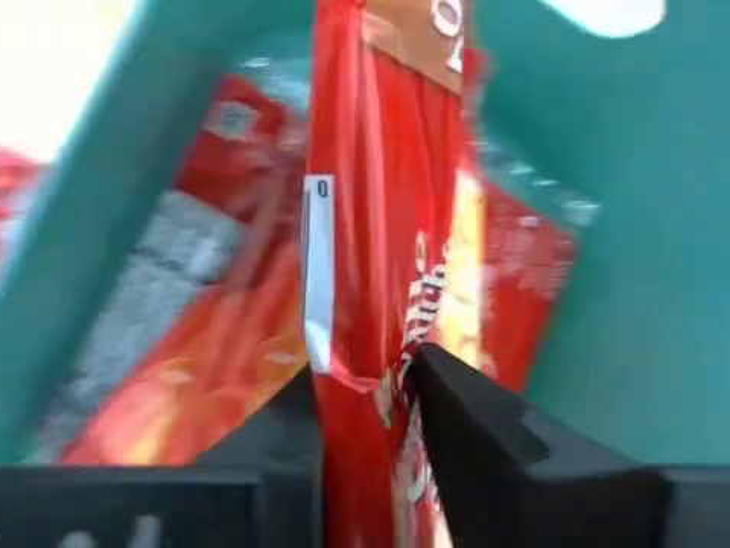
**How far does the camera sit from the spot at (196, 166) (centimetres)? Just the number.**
17.7

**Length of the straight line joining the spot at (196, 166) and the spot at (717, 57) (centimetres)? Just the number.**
16.1

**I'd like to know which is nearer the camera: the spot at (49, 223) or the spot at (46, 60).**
spot at (49, 223)

